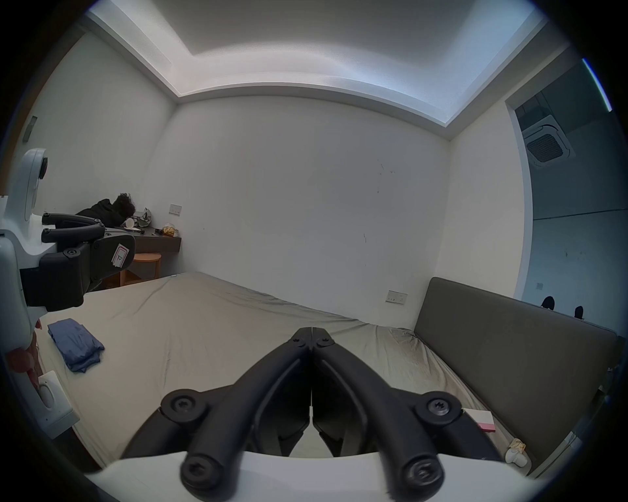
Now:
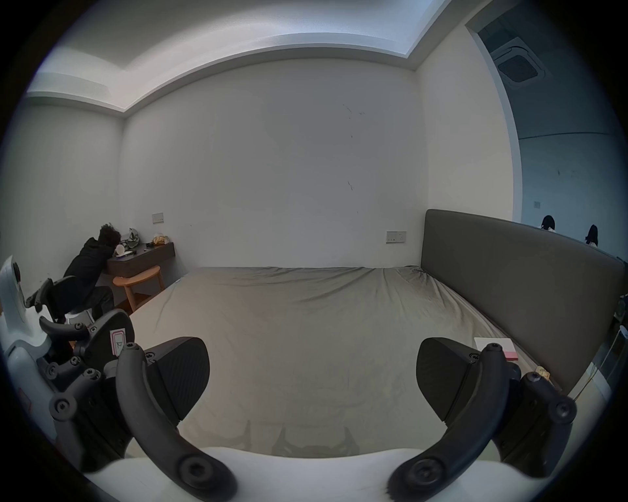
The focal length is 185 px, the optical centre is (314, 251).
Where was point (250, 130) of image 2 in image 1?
[287, 160]
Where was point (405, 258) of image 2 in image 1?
[401, 320]
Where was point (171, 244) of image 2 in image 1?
[178, 239]
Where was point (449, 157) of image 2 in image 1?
[464, 230]
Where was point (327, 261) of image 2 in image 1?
[323, 305]
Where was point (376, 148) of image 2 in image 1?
[398, 208]
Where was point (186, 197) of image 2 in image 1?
[208, 201]
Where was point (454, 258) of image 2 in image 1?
[449, 328]
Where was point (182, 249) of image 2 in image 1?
[188, 248]
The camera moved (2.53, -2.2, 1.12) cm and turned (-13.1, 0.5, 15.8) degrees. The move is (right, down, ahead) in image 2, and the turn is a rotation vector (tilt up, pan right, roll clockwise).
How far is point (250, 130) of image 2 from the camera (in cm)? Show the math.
Same point in image 1: (287, 160)
Lens distortion: too large to triangulate
Estimated depth ≈ 120.2 cm
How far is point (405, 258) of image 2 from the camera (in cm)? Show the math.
Same point in image 1: (401, 320)
Lens distortion: too large to triangulate
Estimated depth ≈ 146.5 cm
